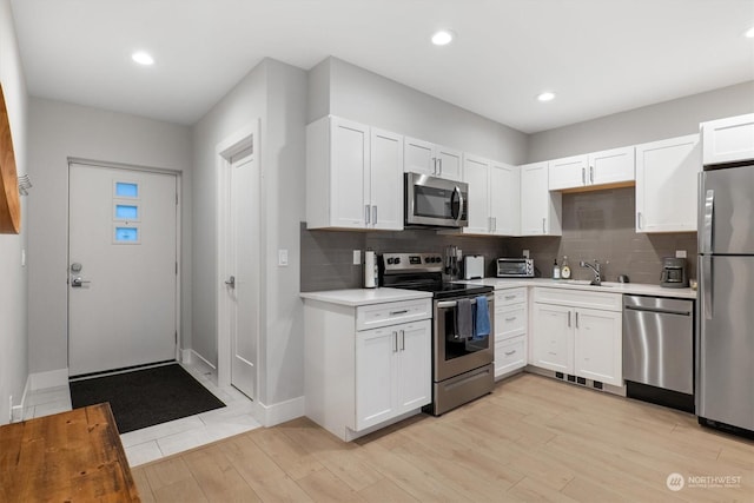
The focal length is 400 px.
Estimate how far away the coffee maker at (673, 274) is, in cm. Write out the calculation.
Edge pixels: (674, 257), (674, 287)
True size ~ 27.2 cm
Size in pixels = 287 - 257 = 30 px
Distance = focal length * true size / size in pixels = 400 * 27.2 / 30 = 362.7 cm
